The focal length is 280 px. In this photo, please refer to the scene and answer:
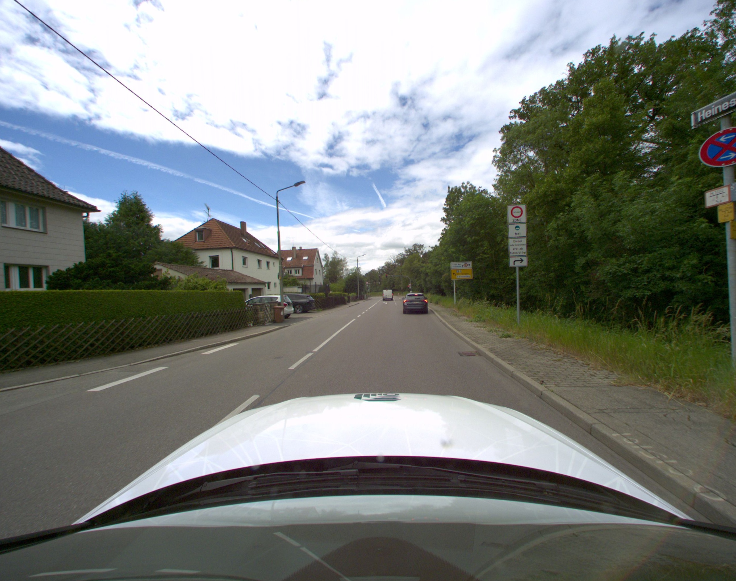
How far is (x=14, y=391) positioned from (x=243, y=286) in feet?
58.0

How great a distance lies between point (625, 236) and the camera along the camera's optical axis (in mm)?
8592

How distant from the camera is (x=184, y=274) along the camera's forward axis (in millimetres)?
18050

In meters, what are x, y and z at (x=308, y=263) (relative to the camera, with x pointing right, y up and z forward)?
(-14.39, 5.51, 61.21)

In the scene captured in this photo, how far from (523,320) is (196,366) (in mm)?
9006

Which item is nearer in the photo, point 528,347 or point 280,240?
point 528,347

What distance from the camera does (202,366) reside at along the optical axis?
6538mm

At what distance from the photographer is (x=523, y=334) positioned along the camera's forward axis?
7948mm

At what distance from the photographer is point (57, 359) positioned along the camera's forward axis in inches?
267

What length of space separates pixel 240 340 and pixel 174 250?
19841 millimetres

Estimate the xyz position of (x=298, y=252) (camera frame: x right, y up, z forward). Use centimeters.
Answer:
(-1776, 862, 6506)

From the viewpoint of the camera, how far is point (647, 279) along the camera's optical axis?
1032 cm

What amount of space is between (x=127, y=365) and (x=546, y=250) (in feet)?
74.0

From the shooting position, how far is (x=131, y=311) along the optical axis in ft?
27.8

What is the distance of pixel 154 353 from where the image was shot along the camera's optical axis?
7.95m

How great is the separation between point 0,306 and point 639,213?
55.6 ft

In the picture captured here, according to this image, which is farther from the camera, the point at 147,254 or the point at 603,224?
the point at 147,254

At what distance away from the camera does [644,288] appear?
400 inches

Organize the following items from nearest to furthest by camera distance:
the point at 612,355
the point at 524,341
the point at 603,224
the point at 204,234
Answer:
1. the point at 612,355
2. the point at 524,341
3. the point at 603,224
4. the point at 204,234

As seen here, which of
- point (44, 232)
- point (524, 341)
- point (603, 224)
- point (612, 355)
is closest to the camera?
point (612, 355)

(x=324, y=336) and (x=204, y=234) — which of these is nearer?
(x=324, y=336)

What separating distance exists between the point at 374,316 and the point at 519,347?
12086 millimetres

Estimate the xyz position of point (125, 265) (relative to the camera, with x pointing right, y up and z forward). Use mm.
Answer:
(-11633, 1079, 12919)
